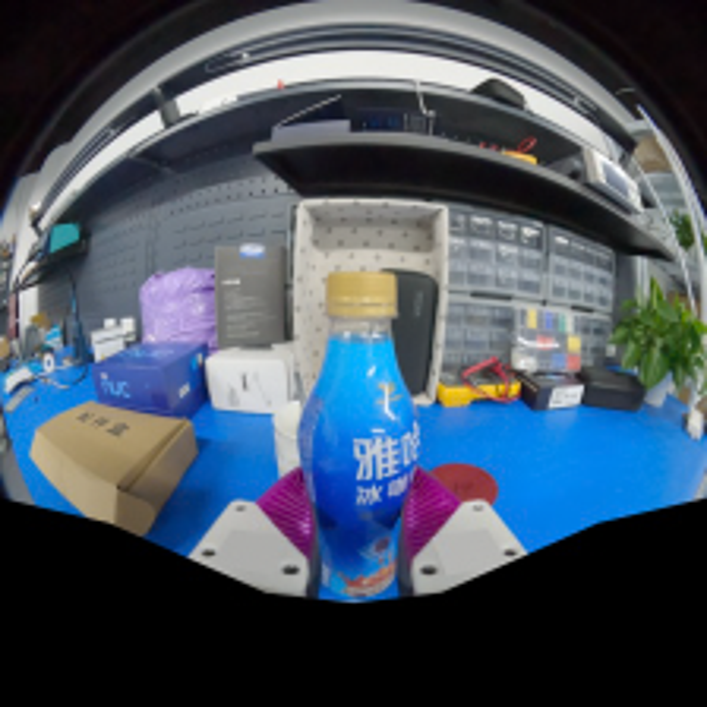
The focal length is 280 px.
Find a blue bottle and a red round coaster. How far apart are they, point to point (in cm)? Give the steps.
Blue bottle: pixel (358, 433), depth ≈ 9.3 cm
Red round coaster: pixel (468, 481), depth ≈ 27.6 cm
Offset across the image ≈ 17.9 cm
Depth offset = 27.6 - 9.3 = 18.3 cm
Distance = √(offset across the image² + depth offset²) = √(17.9² + 18.3²) = 25.6 cm
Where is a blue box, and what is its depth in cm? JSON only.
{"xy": [156, 380], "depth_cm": 31.3}
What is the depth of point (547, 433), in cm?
35.7
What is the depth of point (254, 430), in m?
0.385
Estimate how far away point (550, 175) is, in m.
0.308
